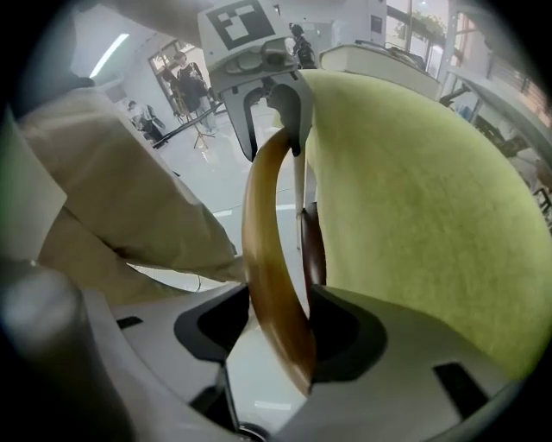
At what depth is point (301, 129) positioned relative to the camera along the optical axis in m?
0.152

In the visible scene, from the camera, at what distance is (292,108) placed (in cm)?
13.9

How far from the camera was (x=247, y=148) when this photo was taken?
0.157 m

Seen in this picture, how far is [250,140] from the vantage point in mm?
152

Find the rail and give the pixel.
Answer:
(264, 242)

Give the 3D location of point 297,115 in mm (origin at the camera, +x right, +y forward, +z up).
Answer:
(26, 141, 141)

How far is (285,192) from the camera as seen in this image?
110.4 centimetres

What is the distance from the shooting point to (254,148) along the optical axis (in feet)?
0.530

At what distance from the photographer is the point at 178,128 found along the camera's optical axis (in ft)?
8.823

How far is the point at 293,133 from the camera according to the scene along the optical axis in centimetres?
15.8
